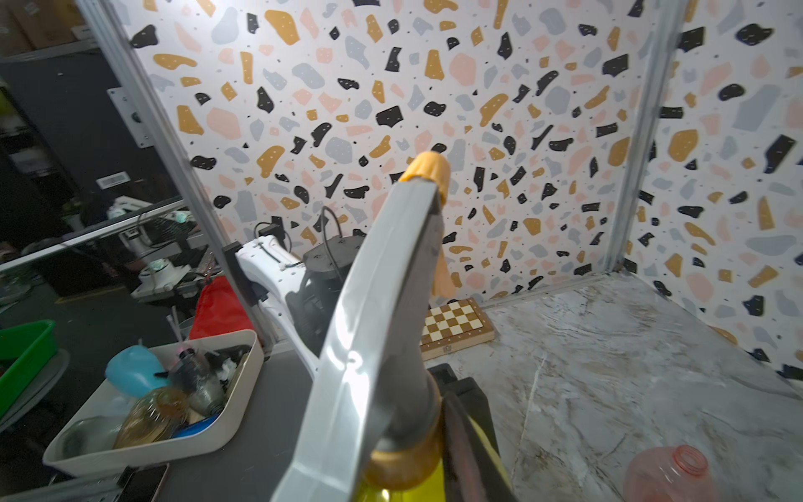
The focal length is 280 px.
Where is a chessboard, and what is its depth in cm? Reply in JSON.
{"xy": [458, 326], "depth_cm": 68.8}
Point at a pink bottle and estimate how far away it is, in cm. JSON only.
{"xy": [667, 475], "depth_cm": 34.8}
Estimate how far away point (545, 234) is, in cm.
78.2
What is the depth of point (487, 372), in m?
0.609
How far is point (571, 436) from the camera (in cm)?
48.4
